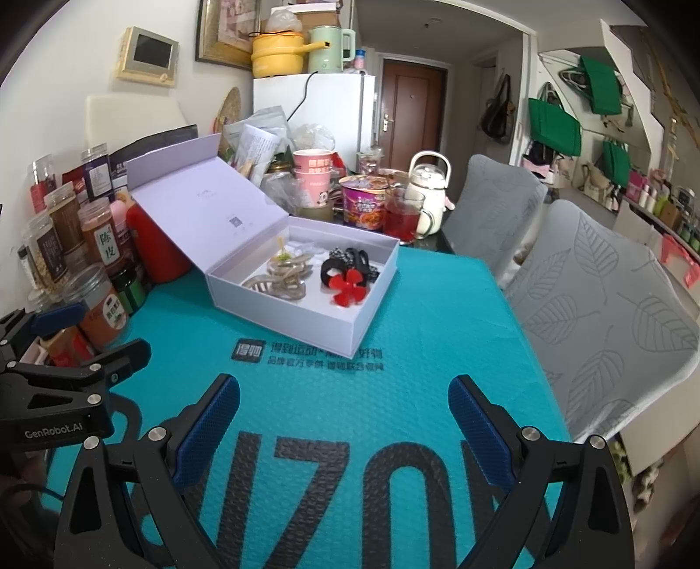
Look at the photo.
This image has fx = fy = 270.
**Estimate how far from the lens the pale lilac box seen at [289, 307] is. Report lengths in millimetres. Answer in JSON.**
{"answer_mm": 303}

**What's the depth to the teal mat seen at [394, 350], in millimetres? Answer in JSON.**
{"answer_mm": 325}

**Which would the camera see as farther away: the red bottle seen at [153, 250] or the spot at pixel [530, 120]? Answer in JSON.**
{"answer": "spot at pixel [530, 120]"}

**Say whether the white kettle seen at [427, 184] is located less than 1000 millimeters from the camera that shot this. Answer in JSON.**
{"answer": true}

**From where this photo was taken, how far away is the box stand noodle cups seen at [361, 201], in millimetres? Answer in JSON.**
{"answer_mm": 569}

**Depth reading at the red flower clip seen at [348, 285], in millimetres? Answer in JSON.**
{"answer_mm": 378}

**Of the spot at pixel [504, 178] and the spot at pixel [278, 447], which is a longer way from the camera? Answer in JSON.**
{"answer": "spot at pixel [504, 178]"}

